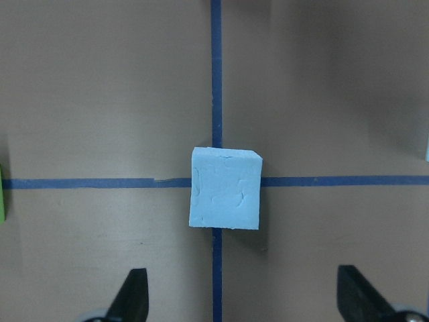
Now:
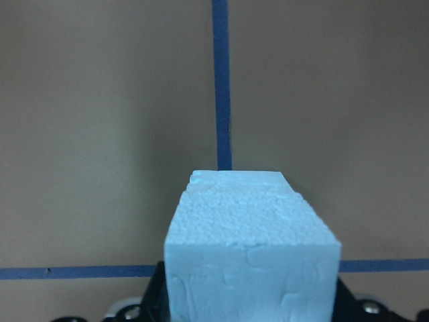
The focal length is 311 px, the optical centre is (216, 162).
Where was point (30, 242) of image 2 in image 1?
[306, 157]
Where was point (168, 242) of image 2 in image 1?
moved
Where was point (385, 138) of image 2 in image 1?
out of view
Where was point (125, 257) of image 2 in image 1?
[374, 170]
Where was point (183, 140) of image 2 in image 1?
out of view
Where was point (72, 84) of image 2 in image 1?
[362, 39]
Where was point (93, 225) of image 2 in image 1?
[356, 145]
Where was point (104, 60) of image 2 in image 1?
[387, 25]
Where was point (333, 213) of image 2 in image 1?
out of view
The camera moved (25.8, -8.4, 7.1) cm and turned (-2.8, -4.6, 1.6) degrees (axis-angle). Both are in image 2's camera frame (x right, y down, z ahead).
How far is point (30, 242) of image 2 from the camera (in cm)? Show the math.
In image 1: (306, 157)
Lens distortion: small
Corrected for the turn = (306, 157) rotated by (2.8, 4.6, -1.6) degrees = (334, 138)
Disparity in x = 334 - 30 = 304 px
Pixels from centre = 334 - 216 = 118 px
Depth = (focal length · move right - pixels from centre · move ahead) / disparity = (311 · 25.8 - 118 · 7.1) / 304 = (8023.8 - 837.8) / 304 = 7186 / 304 = 23.6 cm
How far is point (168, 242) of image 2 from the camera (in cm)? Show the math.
In image 1: it moved, so can't triangulate
Depth by eye ≈ 11.7 cm
